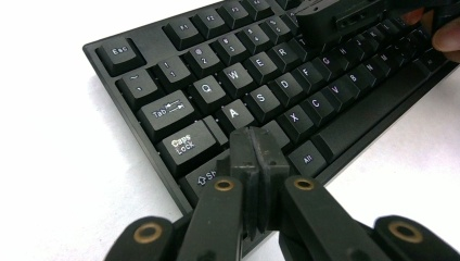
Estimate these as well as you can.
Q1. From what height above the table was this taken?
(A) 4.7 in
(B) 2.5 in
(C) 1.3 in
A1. A

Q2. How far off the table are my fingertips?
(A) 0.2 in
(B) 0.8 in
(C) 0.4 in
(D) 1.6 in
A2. B

